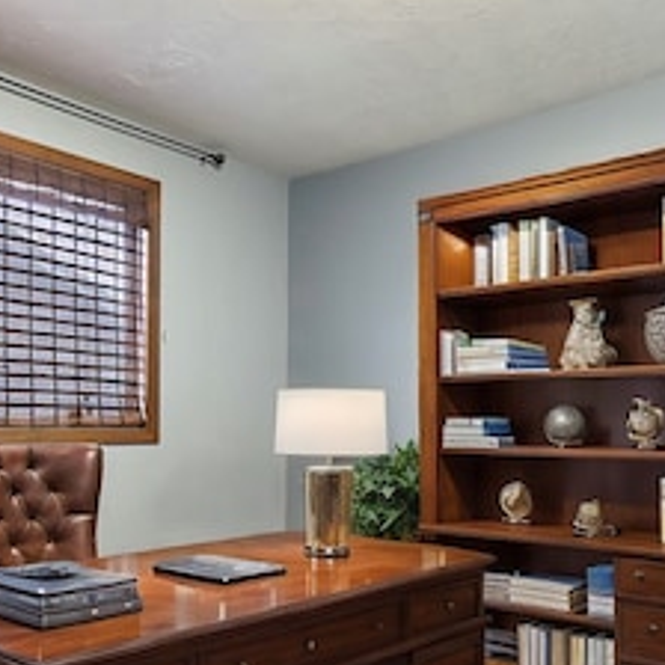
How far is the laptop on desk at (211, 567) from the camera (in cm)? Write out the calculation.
Edges: (155, 564), (281, 575)
Real size: about 31.7 cm
Apparent size = sqrt((281 - 155)^2 + (575 - 564)^2) = 126 px
Focal length: about 850 px
Depth = focal length * real size / apparent size = 850 * 31.7 / 126 = 213.8 cm
